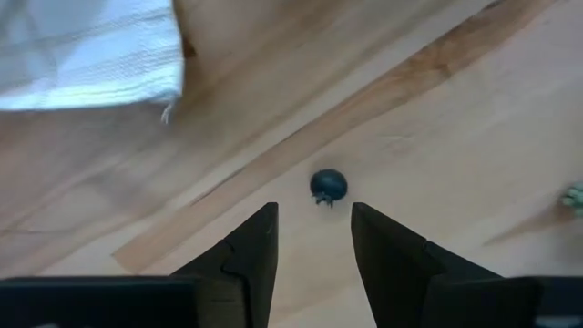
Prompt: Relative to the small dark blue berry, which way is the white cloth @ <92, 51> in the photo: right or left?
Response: left

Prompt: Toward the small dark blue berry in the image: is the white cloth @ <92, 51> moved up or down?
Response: down

